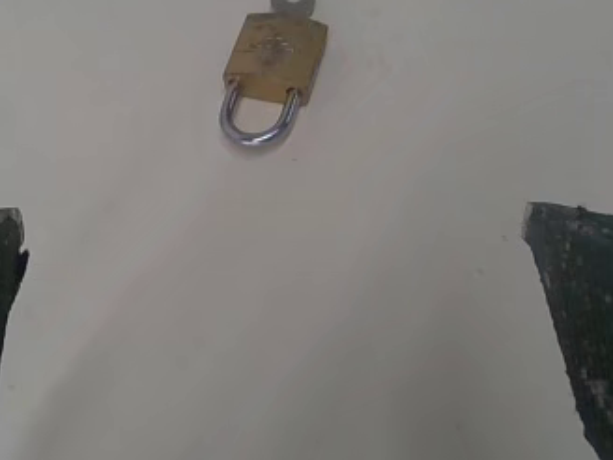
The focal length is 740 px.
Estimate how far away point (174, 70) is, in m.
0.22
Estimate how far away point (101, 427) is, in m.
0.16
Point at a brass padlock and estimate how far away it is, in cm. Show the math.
Position in the image: (277, 57)
Edges: (232, 52), (314, 79)
Apparent span = sqrt((314 - 232)^2 + (79 - 52)^2) = 86 px
Actual span ≈ 2.4 cm
Distance = focal length * actual span / apparent span = 740 * 2.4 / 86 = 20.7 cm
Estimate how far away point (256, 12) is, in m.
0.22
